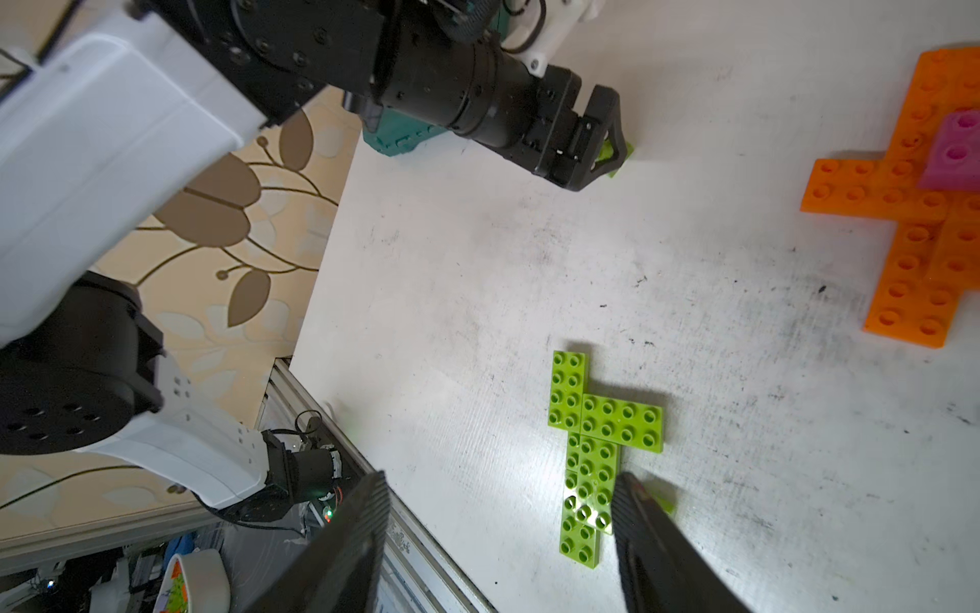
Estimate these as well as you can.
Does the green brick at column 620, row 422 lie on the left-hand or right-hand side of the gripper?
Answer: Right.
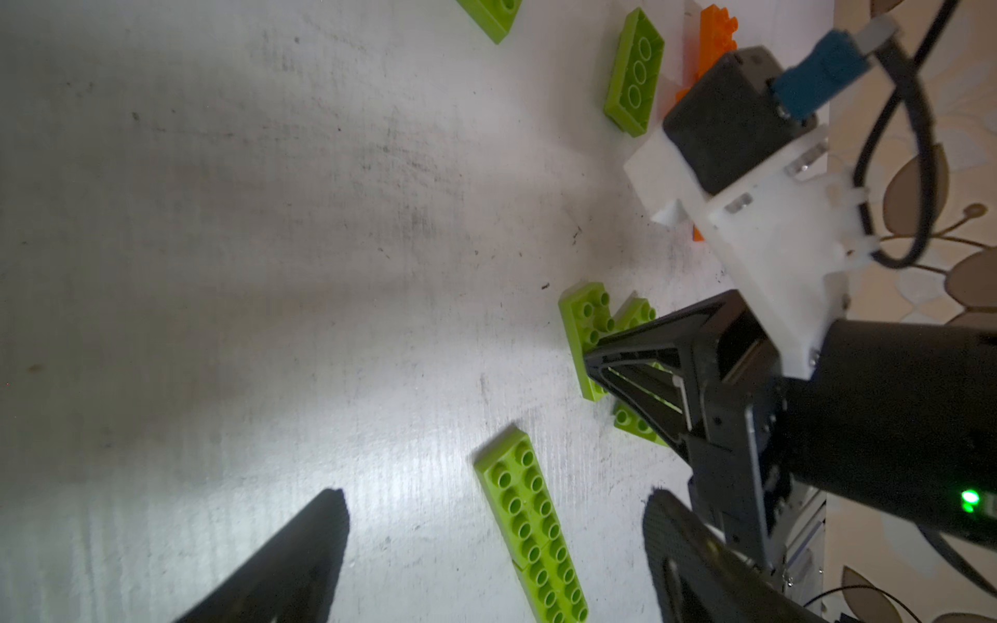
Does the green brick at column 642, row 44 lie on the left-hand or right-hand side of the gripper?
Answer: Right.
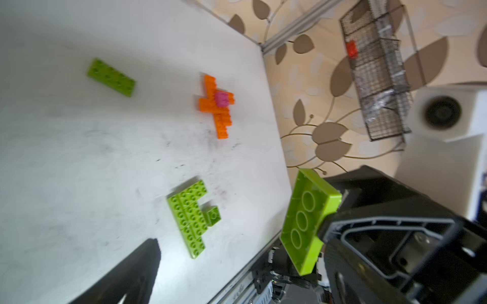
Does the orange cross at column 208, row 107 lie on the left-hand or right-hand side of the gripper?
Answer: Left.
